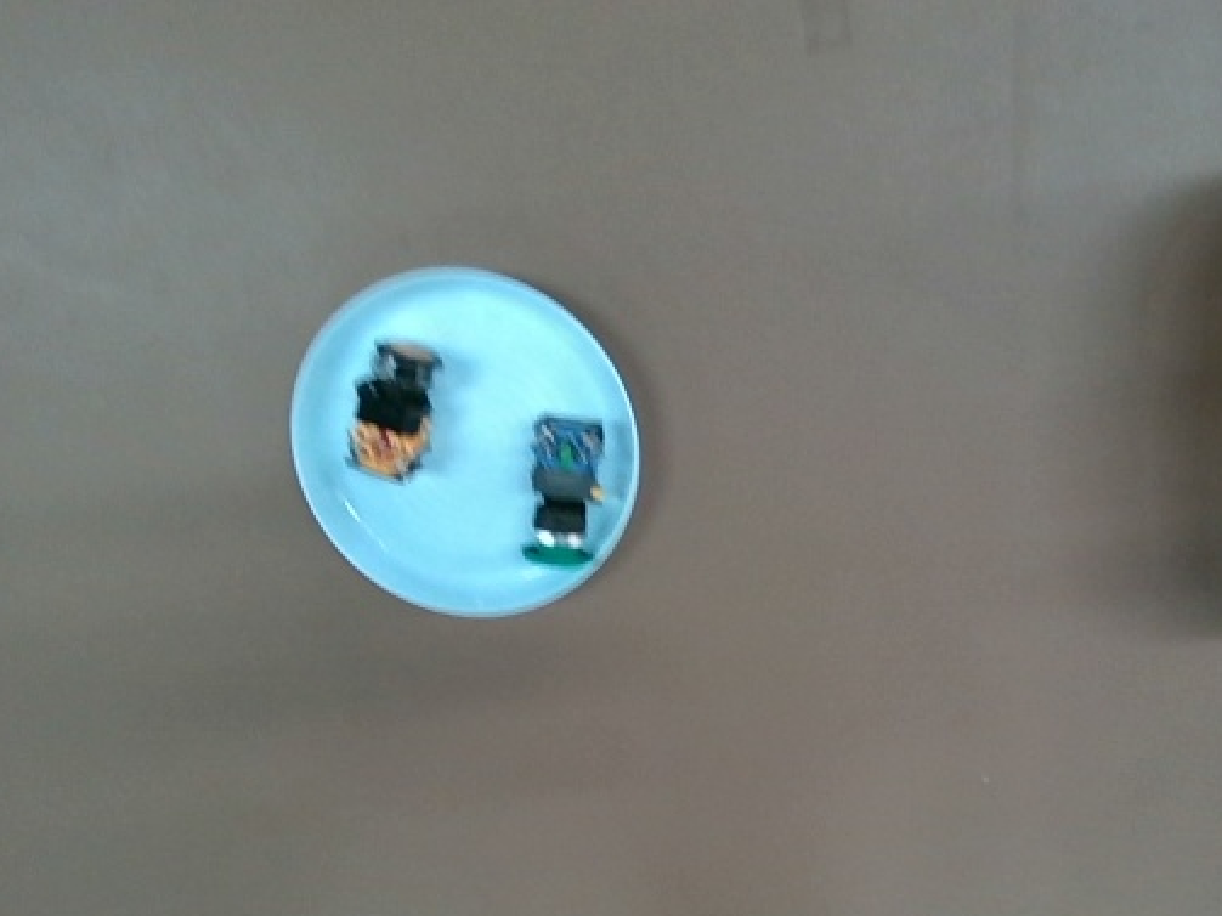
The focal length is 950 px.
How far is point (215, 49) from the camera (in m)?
0.454
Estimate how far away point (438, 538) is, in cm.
53.0
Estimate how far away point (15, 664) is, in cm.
55.9
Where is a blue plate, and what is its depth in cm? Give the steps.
Position in the image: (436, 535)
Edge pixels: (292, 442), (637, 442)
Apparent size = 637 - 292 = 345 px
True size ~ 18.5 cm
Depth = focal length * true size / apparent size = 950 * 18.5 / 345 = 50.9 cm
